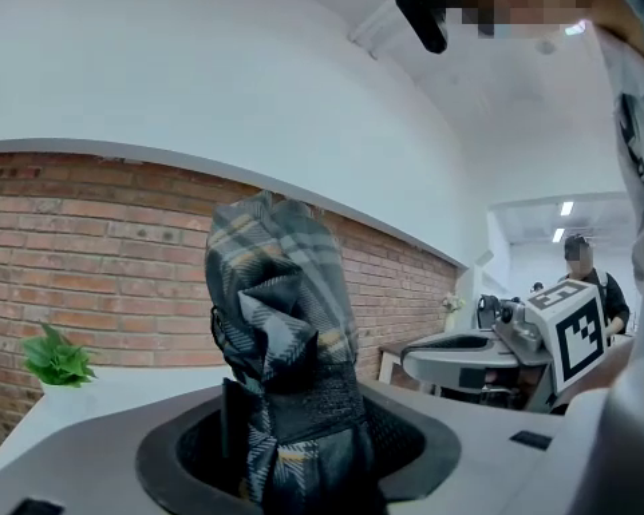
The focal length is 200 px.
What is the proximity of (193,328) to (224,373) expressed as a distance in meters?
0.22

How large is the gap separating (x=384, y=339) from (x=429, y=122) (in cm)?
186.3

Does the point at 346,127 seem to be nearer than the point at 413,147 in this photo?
Yes

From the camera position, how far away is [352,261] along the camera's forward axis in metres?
1.11

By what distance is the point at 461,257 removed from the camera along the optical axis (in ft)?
6.02

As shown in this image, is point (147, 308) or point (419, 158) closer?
point (147, 308)

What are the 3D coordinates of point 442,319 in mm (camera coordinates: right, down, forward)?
(1257, 601, 1895)

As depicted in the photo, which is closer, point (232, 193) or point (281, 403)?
point (281, 403)

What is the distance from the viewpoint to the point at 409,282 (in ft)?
4.85

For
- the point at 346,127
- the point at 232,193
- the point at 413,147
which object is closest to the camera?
the point at 232,193

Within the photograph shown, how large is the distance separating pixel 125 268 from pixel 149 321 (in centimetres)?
20.2

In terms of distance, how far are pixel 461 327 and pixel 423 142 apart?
6.220 feet

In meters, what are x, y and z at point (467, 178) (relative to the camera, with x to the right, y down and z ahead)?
(1.719, -0.963, 2.125)

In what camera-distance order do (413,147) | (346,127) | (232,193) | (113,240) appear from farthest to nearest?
1. (413,147)
2. (346,127)
3. (232,193)
4. (113,240)

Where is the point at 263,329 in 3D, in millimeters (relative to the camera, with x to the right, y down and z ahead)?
(-25, 31, 80)

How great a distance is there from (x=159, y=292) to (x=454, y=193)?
228.1 cm

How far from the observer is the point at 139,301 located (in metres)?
0.51

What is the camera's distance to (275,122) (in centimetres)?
70.5

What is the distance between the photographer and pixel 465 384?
0.460 feet

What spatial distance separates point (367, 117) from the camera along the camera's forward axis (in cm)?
104.4

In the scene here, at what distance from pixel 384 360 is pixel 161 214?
1.40 m

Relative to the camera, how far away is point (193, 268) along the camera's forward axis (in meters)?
0.63

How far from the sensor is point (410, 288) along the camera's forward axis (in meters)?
1.49
